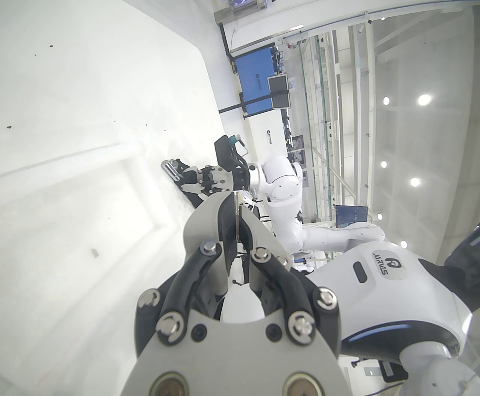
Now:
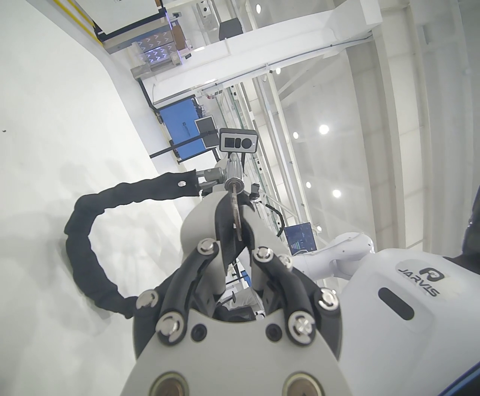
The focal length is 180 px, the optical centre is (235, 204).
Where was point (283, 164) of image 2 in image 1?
[358, 136]
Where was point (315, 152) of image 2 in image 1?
[403, 127]
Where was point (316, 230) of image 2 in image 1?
[374, 217]
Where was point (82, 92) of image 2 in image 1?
[187, 90]
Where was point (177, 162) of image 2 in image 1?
[243, 117]
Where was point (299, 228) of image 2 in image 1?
[354, 210]
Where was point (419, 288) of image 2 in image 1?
[377, 267]
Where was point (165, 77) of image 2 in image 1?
[247, 22]
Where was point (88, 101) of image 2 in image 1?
[190, 95]
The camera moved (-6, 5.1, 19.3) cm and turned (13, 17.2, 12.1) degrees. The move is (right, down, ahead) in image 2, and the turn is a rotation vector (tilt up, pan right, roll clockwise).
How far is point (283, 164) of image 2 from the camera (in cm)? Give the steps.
In image 1: (358, 136)
Lens distortion: small
Corrected for the turn = (358, 136) rotated by (-13, -17.2, -12.1) degrees = (277, 171)
Parallax in y = 171 - 164 = 7 px, too small to triangulate
Depth: about 519.2 cm
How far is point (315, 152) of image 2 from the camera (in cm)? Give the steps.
In image 1: (403, 127)
Lens distortion: too large to triangulate
Depth: about 474.9 cm
